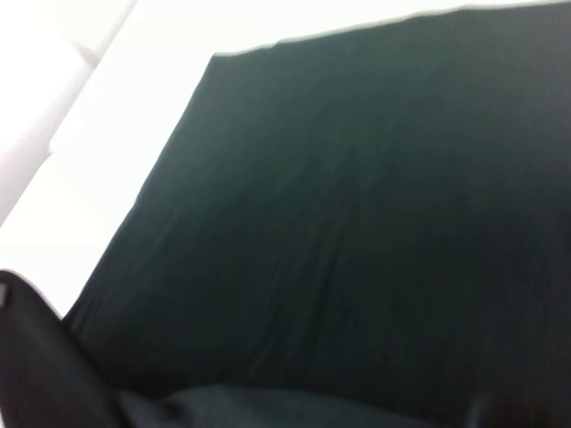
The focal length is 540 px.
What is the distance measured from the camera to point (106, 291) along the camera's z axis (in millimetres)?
583

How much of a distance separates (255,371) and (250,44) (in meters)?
0.433

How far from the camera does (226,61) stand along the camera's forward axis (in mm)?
699

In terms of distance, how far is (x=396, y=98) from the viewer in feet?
1.631

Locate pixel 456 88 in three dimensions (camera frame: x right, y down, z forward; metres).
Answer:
(0.141, -0.109, 0.465)

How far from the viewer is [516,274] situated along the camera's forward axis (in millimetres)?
356

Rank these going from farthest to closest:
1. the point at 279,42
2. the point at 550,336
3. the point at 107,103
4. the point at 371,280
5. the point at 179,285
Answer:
1. the point at 107,103
2. the point at 279,42
3. the point at 179,285
4. the point at 371,280
5. the point at 550,336

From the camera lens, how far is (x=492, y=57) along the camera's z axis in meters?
0.462

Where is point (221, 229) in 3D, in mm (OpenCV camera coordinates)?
(-69, 14, 534)

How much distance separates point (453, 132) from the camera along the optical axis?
1.452ft

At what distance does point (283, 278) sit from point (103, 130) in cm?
46.4

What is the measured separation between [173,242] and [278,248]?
0.140 m

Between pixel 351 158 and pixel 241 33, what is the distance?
32.0cm

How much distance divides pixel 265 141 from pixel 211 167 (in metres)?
0.071

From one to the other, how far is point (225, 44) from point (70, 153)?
11.45 inches

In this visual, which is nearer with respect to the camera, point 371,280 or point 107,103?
point 371,280

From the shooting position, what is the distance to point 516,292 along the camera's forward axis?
0.350 metres

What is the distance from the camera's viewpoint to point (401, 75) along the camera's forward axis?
51.1cm

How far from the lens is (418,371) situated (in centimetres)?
35.7

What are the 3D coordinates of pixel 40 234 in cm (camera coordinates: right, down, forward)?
(-33.7, 2.4, 73.4)

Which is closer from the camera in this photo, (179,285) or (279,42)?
(179,285)

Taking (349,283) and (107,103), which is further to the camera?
(107,103)

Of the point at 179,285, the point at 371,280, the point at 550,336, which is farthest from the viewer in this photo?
the point at 179,285
